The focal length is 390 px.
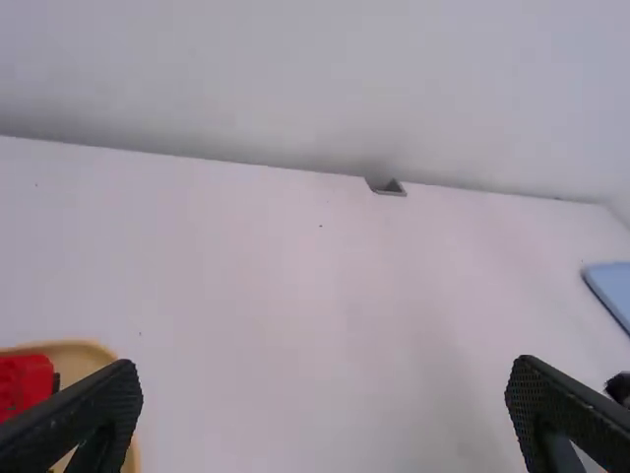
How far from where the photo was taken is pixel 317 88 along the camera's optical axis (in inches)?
16.52

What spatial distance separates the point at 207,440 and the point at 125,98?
0.980 ft

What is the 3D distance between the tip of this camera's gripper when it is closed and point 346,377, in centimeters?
23.7

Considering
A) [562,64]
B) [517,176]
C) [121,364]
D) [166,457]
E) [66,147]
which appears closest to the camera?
[121,364]

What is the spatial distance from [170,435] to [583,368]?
495 mm

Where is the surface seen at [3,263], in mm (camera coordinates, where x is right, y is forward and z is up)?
(-212, 252, -15)

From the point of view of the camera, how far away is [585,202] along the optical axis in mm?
932

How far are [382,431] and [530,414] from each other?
244mm

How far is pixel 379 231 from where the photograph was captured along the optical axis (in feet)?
1.53

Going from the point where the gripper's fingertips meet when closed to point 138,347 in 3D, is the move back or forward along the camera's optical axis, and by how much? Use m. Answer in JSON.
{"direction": "forward", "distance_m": 0.164}

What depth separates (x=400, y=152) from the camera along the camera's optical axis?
1.815 ft

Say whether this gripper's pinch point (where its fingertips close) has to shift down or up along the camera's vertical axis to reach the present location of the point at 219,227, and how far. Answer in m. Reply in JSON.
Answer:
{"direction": "up", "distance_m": 0.047}

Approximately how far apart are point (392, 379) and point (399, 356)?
2.7 centimetres

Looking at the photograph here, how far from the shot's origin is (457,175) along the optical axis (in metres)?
0.65

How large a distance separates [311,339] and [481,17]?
39.7 cm

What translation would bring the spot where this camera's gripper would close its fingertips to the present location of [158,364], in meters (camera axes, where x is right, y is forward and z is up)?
(-0.111, 0.163, -0.049)

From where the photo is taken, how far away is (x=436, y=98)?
498mm

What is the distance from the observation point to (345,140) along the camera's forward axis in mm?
496

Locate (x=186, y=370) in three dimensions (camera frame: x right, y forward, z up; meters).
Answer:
(-0.094, 0.263, -0.089)

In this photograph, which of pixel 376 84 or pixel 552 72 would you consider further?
pixel 552 72

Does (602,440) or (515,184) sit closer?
(602,440)

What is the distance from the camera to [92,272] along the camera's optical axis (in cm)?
27.6

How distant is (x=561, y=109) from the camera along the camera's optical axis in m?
0.62

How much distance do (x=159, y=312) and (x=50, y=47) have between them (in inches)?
8.83

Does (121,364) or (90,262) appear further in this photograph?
(90,262)

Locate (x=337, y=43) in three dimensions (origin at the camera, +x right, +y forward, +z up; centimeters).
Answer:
(1.4, 38.7, 19.9)

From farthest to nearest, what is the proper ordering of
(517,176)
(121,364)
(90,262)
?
(517,176) → (90,262) → (121,364)
